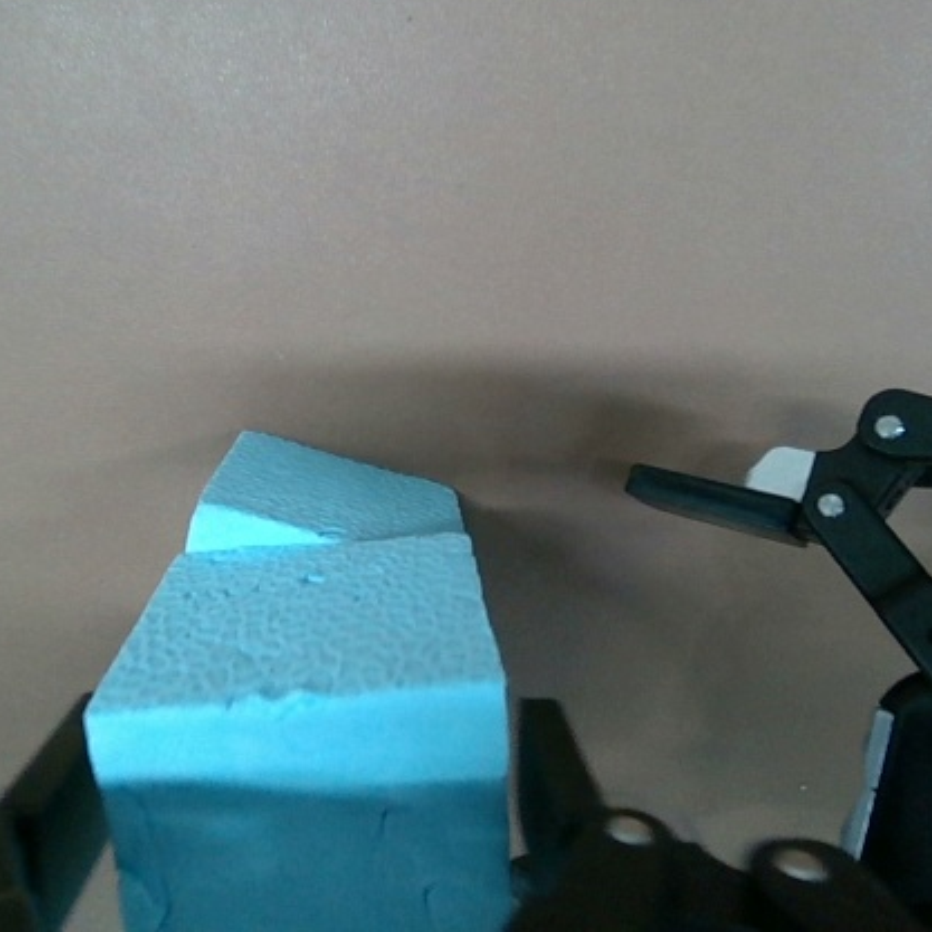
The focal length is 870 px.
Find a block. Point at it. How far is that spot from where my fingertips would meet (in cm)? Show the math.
Where the fingertips would meet: at (321, 732), depth: about 16.4 cm
Block: at (296, 718), depth: about 11.8 cm
Forward = object depth - fingertip depth = 11.8 - 16.4 = -4.6 cm
Right of the fingertips: about -0.1 cm
Down from the fingertips: about -1.9 cm
Straight-line distance = sqrt(forward^2 + right^2 + down^2) = sqrt((-4.6)^2 + (-0.1)^2 + (-1.9)^2) = 5.0 cm
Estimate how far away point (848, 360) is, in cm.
22.8
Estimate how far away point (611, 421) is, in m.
0.231
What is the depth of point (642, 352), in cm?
22.7
